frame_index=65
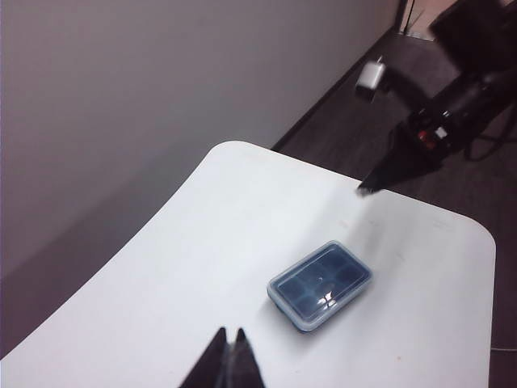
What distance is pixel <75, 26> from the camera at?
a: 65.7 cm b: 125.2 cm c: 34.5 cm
a
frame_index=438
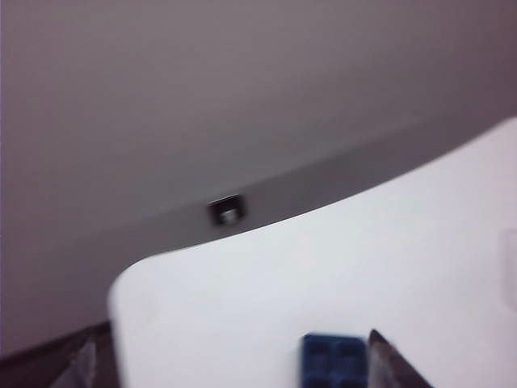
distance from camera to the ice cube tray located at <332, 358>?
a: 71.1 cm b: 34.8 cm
b
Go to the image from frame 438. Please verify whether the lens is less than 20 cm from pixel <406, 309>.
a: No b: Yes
a
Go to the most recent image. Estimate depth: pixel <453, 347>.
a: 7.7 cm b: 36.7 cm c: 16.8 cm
b
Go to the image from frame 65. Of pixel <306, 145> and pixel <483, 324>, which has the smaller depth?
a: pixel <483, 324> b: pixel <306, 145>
a
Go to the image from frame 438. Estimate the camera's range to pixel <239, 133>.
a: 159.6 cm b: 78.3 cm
b
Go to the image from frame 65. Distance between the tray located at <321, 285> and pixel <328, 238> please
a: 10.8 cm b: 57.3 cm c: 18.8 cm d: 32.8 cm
a
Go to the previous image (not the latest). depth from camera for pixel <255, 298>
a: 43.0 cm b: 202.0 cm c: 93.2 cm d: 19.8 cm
a
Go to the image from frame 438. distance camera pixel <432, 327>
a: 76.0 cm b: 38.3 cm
b
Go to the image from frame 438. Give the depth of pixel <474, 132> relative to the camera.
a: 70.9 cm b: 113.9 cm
b
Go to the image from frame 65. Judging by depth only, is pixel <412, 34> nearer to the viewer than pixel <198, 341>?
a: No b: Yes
a
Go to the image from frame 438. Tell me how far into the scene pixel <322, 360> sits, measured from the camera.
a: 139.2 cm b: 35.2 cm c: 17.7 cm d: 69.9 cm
b
